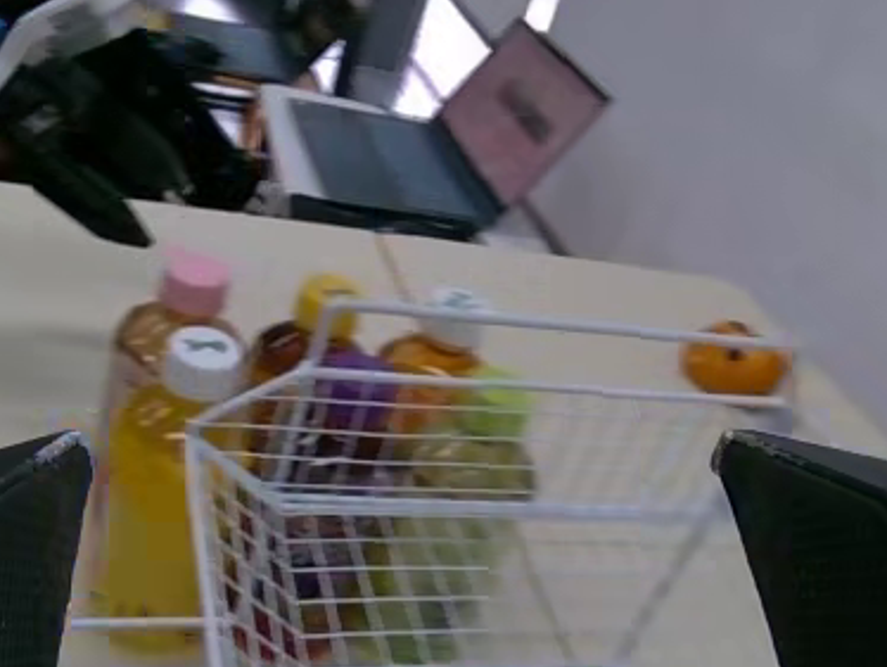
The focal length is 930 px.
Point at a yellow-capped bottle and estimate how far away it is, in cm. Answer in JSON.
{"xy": [129, 582], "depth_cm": 41.4}
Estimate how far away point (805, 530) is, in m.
0.086
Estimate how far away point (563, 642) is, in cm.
49.1
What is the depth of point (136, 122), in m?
0.462
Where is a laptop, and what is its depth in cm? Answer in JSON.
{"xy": [466, 162], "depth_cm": 122.9}
